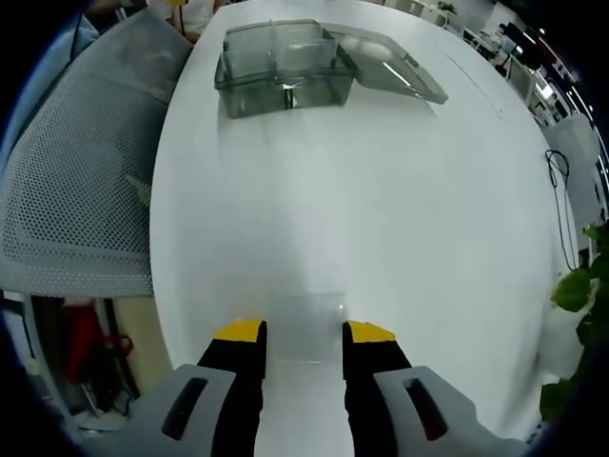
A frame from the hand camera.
1. Let me know the depth of the spot at pixel 216,160.
5.7 inches.
2. What's the 3D distance the spot at pixel 216,160 to the spot at pixel 241,112?
1.9 inches.
3. How much distance lies between the spot at pixel 395,210 and the spot at pixel 442,220, point to point?
1.9 inches.
